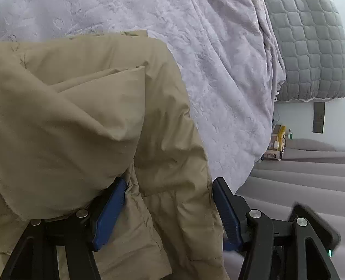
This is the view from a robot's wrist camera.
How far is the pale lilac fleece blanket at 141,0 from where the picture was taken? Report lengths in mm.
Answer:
approximately 204 millimetres
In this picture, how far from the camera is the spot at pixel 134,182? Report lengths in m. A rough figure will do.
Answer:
approximately 0.13 metres
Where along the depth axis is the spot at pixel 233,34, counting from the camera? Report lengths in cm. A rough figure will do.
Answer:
approximately 37 centimetres
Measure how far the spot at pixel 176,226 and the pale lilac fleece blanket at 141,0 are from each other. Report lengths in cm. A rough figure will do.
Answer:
approximately 31 centimetres
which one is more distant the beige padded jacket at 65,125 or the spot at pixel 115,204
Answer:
the spot at pixel 115,204
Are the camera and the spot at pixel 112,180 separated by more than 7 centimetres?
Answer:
yes
